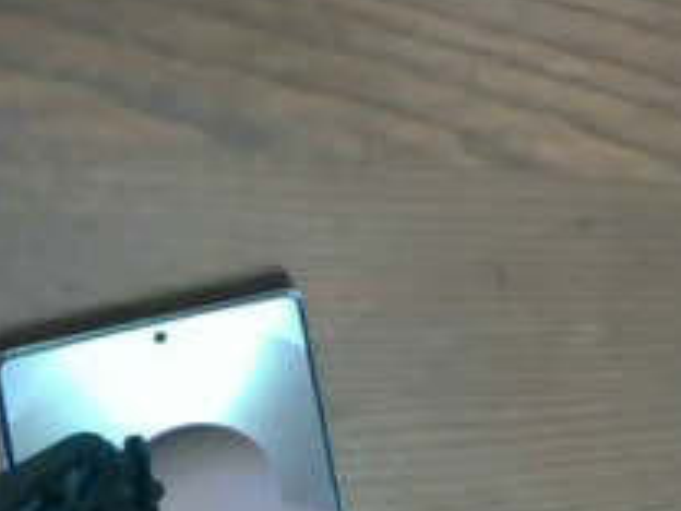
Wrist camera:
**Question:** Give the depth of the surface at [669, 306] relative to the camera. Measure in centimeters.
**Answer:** Roughly 37.7 centimeters.

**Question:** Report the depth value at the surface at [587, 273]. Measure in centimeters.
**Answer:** I'd estimate 36.3 centimeters.

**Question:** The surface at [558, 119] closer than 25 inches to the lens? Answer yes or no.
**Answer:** Yes

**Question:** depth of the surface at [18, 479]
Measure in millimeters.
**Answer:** About 97 millimeters.

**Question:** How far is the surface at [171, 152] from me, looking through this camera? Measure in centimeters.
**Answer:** It's about 31.3 centimeters away.

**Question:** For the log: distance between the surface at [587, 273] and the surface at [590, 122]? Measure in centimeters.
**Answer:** About 5.4 centimeters apart.

